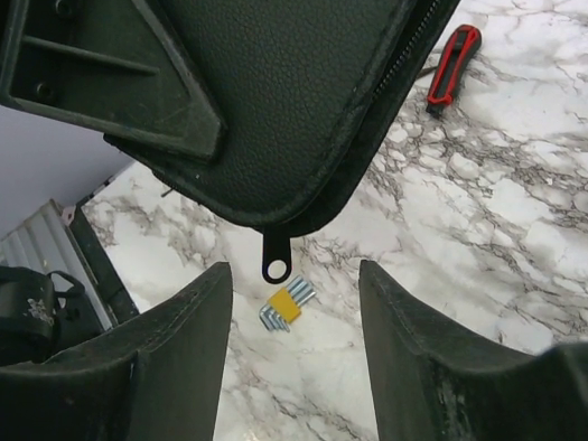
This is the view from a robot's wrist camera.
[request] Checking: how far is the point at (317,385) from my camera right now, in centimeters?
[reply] I'd estimate 39.2 cm.
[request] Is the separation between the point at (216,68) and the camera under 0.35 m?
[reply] yes
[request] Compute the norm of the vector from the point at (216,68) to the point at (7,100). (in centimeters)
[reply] It's about 7.6 cm.
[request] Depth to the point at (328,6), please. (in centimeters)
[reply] About 12.4 cm from the camera.
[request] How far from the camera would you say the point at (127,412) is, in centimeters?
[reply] It's roughly 6.6 cm from the lens.
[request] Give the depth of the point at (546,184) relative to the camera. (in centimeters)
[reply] 41.5 cm from the camera.
